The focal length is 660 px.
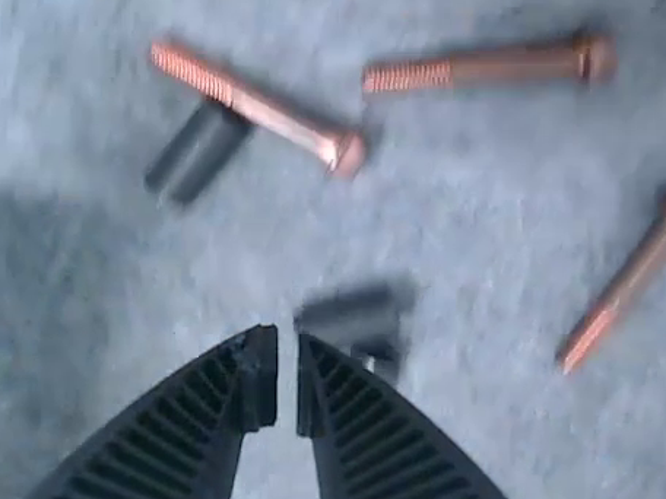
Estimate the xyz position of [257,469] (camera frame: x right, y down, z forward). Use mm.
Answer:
(-28, 83, 252)

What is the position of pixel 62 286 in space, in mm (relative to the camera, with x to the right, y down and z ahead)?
(-93, 13, 226)

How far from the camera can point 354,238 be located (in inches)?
8.70

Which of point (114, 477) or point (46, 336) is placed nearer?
point (114, 477)

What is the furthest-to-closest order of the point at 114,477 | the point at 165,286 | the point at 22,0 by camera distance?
the point at 165,286 > the point at 22,0 > the point at 114,477

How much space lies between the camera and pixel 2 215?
0.712 feet

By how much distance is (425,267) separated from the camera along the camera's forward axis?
8.84 inches

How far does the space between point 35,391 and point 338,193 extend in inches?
5.18

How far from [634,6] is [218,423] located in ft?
0.571

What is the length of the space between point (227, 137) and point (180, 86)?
0.025 meters

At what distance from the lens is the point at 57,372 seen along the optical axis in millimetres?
237

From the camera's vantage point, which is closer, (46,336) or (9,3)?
(9,3)

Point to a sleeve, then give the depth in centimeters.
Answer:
(352, 317), 21.9 centimeters

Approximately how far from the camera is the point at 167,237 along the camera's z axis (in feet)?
0.723

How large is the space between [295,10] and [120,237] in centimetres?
9.3

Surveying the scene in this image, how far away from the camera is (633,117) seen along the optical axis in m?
0.209

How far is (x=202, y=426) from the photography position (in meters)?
0.102

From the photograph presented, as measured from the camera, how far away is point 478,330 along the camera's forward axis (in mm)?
232
